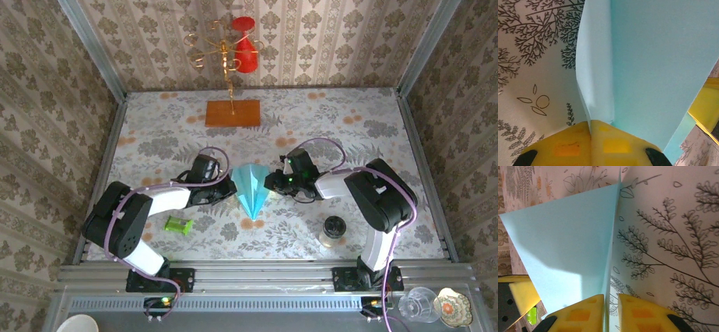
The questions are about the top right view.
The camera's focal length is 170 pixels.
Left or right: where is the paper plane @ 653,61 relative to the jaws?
Right.

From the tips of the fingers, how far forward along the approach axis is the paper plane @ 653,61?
0.5 inches.

